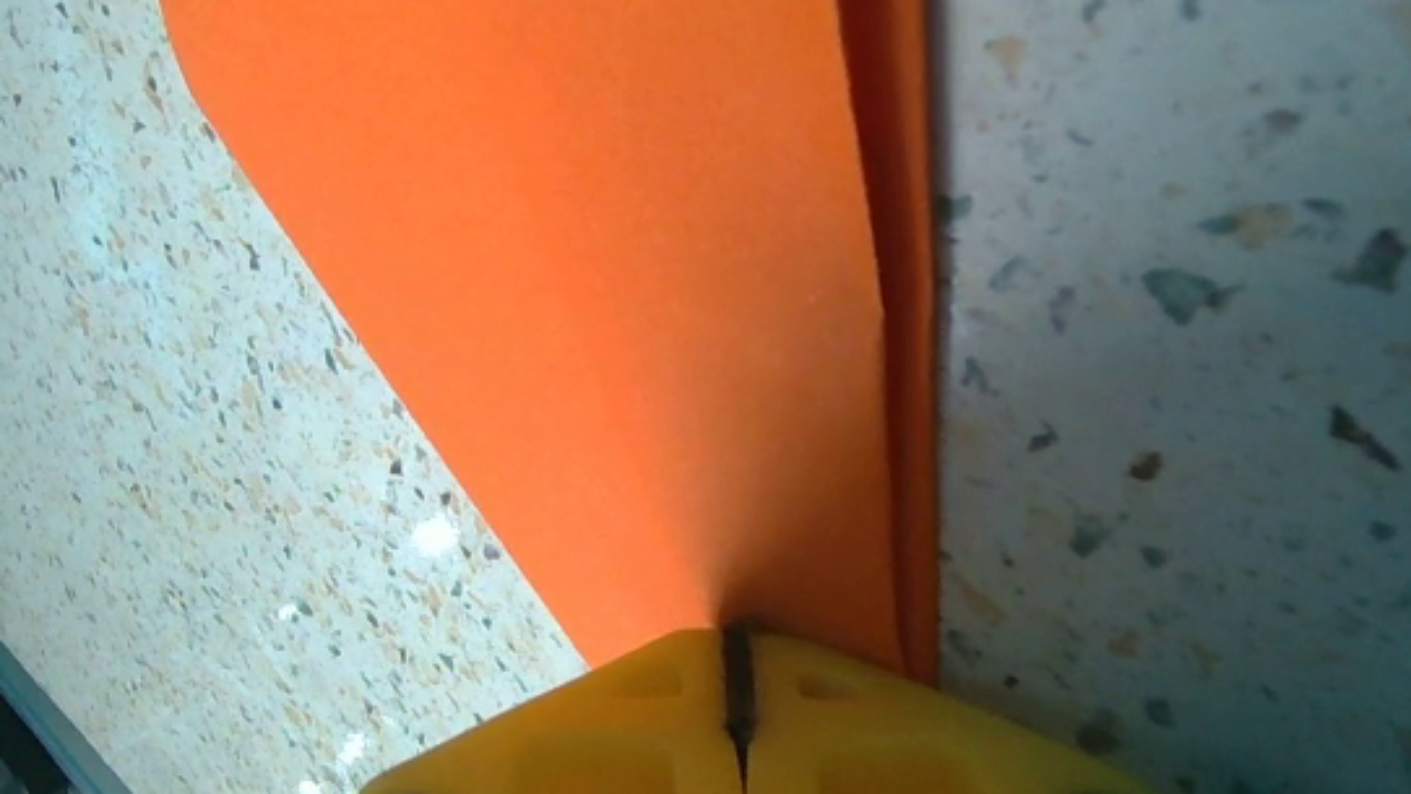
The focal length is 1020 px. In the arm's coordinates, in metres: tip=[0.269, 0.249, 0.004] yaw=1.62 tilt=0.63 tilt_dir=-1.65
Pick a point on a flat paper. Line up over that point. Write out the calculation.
Flat paper: at (576, 115)
Spot straight below the gripper: (757, 678)
Error right in the picture: about -0.015 m
Error up in the picture: about 0.052 m
Picture right, in the arm's axes = (cos(yaw), sin(yaw)) = (cos(1.62), sin(1.62)) = (-0.049, 0.999)
Picture up, in the arm's axes = (-sin(yaw), cos(yaw)) = (-0.999, -0.049)
Move = error right * picture right + error up * picture up = -0.015 * (-0.049, 0.999) + 0.052 * (-0.999, -0.049) = (-0.051, -0.018) m
Target = tip + move = (0.269, 0.249) + (-0.051, -0.018) = (0.218, 0.231) m
Length of the move = sqrt((-0.051)^2 + (-0.018)^2) = 0.054 m
Lined up to begin with (within 0.02 m)? 0.054 >= 0.02, so no
